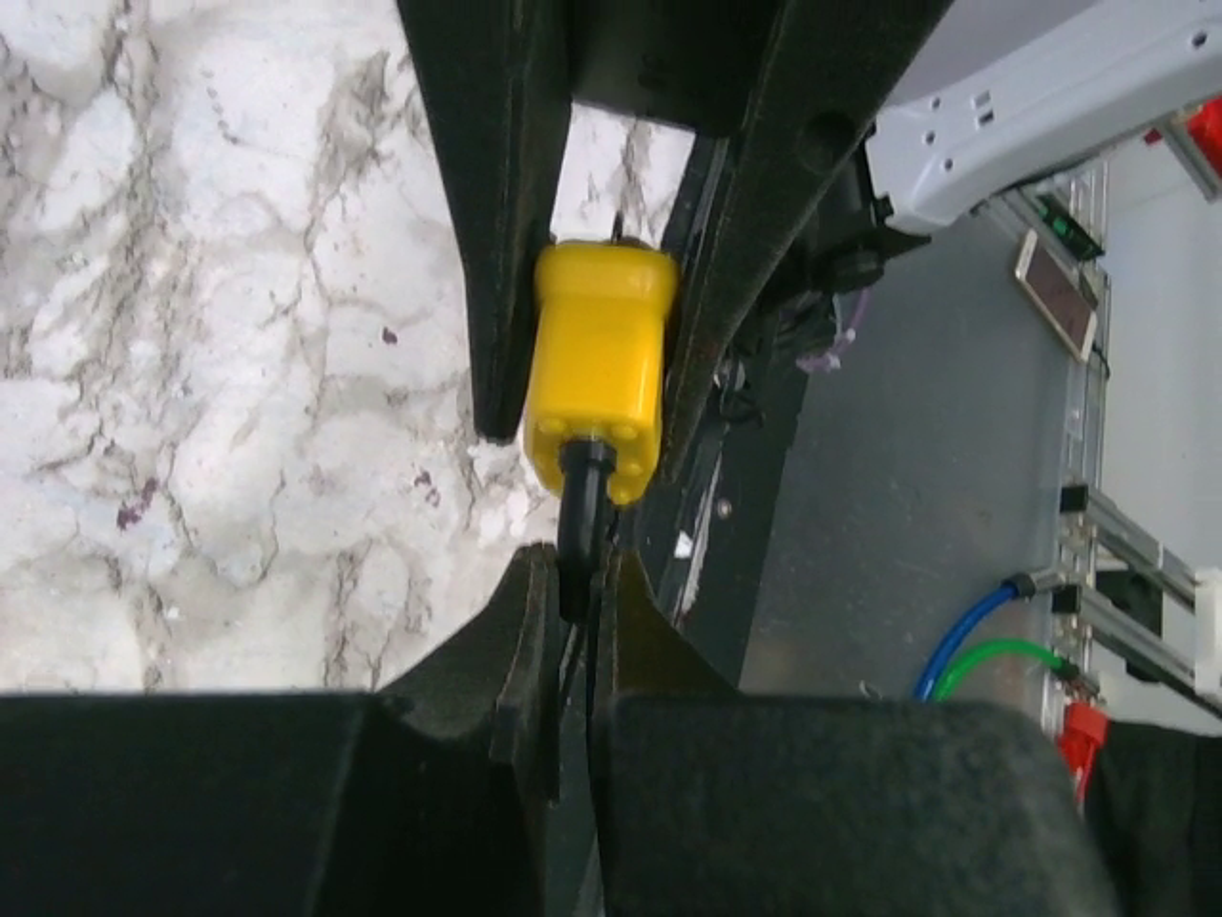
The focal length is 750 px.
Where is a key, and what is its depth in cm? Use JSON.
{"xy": [579, 520], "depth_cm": 12.9}
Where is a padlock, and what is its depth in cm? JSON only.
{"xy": [602, 362], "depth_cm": 12.9}
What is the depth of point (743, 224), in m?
0.120
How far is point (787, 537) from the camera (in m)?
0.548
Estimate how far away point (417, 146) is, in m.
0.430
